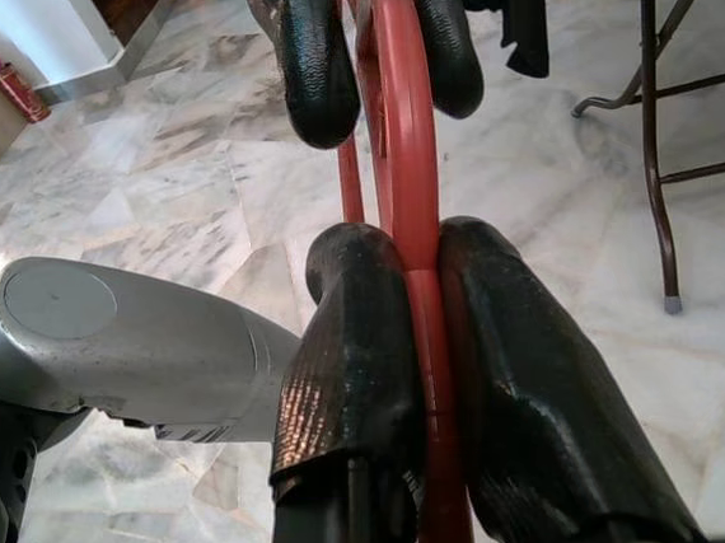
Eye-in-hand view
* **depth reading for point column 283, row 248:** 113 cm.
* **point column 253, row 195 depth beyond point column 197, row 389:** 103 cm.
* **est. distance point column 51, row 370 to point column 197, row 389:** 7 cm.
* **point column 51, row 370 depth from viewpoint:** 23 cm.
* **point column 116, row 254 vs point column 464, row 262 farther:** Point column 116, row 254.
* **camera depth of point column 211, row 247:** 121 cm.
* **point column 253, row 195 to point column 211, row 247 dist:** 18 cm.
